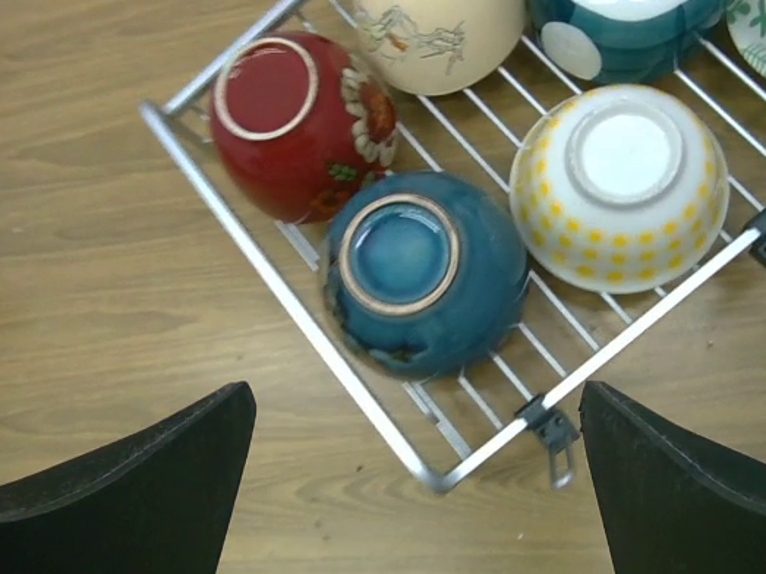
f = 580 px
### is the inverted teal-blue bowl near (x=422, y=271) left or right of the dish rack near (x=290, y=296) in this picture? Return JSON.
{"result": "right"}

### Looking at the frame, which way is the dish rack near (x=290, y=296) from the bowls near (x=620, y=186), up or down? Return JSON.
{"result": "down"}

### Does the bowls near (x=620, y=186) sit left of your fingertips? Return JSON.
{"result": false}

